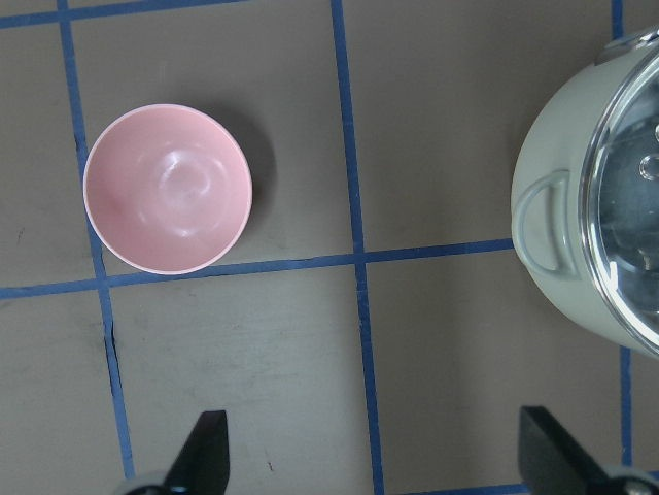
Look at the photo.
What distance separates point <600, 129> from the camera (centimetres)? 29.1
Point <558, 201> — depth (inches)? 12.4
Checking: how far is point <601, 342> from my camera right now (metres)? 0.443
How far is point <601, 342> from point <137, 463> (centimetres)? 45.7
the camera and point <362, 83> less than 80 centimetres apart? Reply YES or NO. YES
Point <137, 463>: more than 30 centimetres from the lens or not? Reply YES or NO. YES
